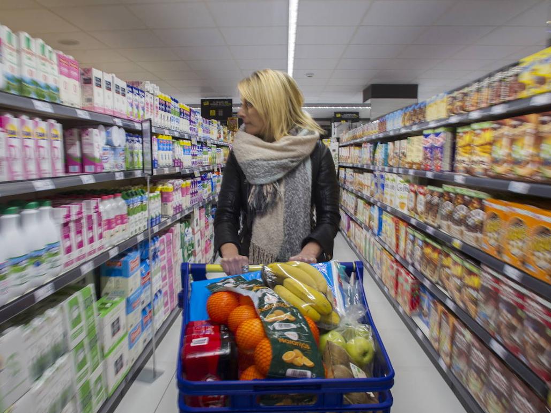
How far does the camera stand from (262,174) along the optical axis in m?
1.61

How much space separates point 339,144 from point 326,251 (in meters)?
6.16

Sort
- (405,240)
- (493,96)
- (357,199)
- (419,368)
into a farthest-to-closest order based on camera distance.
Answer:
1. (357,199)
2. (405,240)
3. (419,368)
4. (493,96)

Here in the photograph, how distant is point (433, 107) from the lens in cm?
268

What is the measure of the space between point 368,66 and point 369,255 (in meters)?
4.55

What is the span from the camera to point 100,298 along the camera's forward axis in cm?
215

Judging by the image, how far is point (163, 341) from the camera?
285cm

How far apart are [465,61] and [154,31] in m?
5.83

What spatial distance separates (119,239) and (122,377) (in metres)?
0.86

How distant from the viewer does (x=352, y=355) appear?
2.76 feet

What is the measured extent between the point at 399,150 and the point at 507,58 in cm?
518

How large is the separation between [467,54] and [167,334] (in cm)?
689

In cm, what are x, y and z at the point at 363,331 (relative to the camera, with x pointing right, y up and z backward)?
(23, -33, -91)

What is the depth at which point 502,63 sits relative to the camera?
23.5 ft

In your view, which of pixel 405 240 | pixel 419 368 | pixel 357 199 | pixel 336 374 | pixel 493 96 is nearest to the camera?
pixel 336 374

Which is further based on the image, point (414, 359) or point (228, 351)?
point (414, 359)

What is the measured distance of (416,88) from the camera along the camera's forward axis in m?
8.93

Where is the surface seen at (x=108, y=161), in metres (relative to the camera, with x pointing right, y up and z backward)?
(-1.02, 0.27, -2.10)

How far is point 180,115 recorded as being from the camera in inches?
137

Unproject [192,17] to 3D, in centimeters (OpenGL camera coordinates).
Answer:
(-114, 258, -472)

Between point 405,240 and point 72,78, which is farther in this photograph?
point 405,240

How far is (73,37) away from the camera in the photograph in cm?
542

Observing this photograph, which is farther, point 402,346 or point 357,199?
point 357,199
